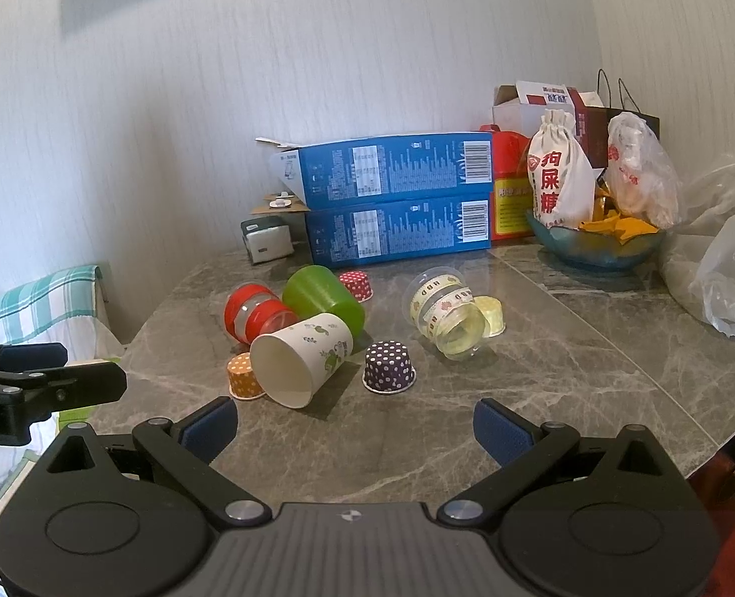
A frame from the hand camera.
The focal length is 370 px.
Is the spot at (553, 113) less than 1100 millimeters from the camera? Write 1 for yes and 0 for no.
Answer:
1
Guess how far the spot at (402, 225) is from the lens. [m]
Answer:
Around 0.592 meters.
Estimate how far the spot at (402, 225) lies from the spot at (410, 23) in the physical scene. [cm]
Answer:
Around 51.0 centimeters.
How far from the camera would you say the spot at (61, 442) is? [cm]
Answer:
Around 6.1 centimeters.
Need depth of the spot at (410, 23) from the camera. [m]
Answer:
Around 0.671 meters.
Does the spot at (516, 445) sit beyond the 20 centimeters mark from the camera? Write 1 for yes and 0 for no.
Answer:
0
